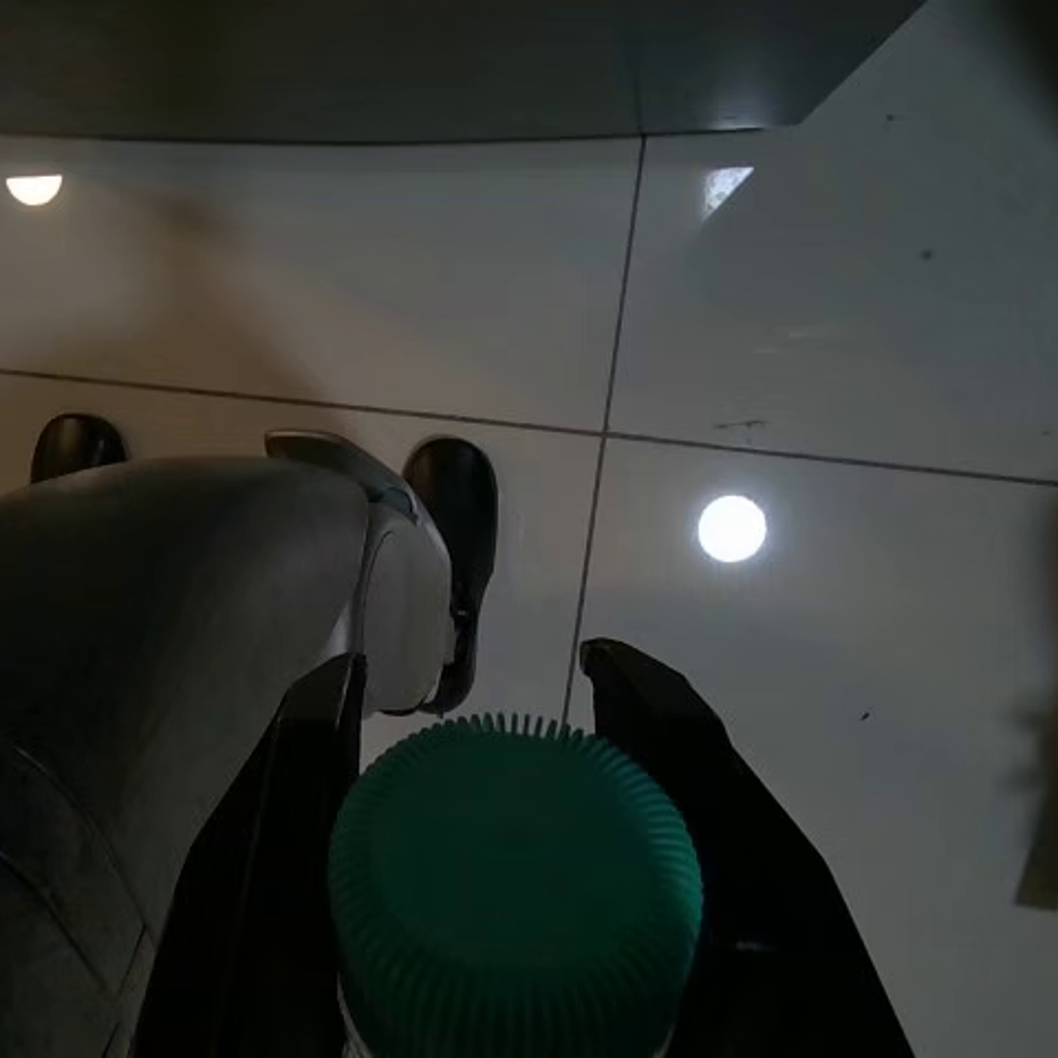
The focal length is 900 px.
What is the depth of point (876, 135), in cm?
53.4
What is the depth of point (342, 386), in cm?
61.3
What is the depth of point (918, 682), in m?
0.58
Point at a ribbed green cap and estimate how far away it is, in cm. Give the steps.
Location: (516, 871)
Edges: (329, 886), (702, 886)
Size in the image = 702 - 329 = 373 px
Physical size: about 3.0 cm
Depth = focal length * physical size / size in the image = 900 * 3.0 / 373 = 7.2 cm
